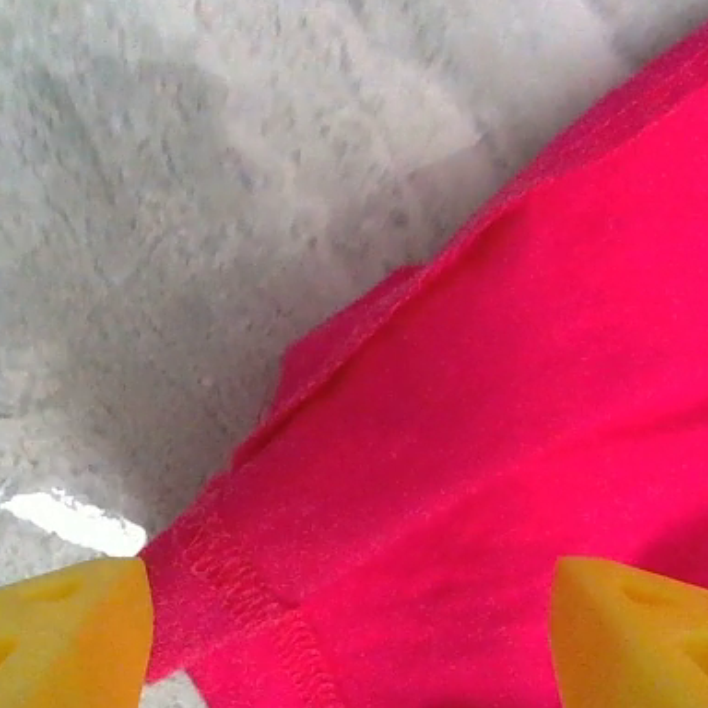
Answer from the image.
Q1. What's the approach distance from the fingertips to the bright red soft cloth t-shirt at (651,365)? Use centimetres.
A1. 5.2 centimetres more.

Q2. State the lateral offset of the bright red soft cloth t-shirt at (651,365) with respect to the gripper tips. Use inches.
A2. For the bright red soft cloth t-shirt at (651,365): 2.3 inches right.

